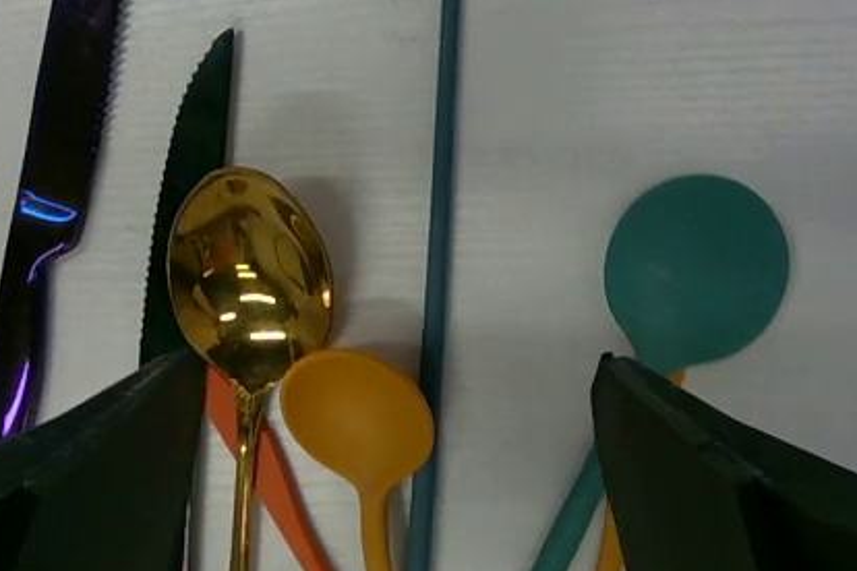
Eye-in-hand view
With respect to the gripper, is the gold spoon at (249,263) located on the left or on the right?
Left!
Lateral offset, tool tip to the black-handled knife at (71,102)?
About 8.5 cm to the left.
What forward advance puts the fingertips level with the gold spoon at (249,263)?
The gold spoon at (249,263) is 3.9 cm ahead.
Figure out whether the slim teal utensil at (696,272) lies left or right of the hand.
Right.
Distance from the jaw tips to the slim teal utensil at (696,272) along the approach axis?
The slim teal utensil at (696,272) is 3.9 cm ahead.
